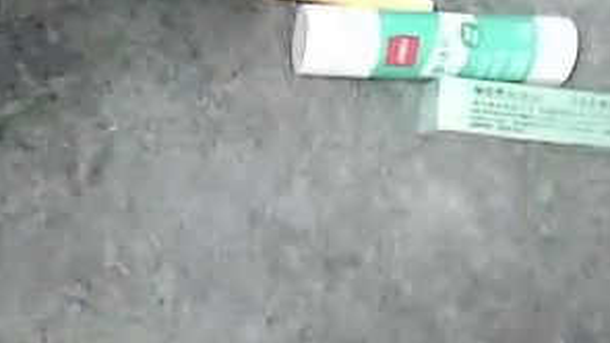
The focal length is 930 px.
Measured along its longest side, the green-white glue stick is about 3.2 inches.
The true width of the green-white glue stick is 0.7 inches.
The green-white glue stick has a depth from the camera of 10.4 inches.
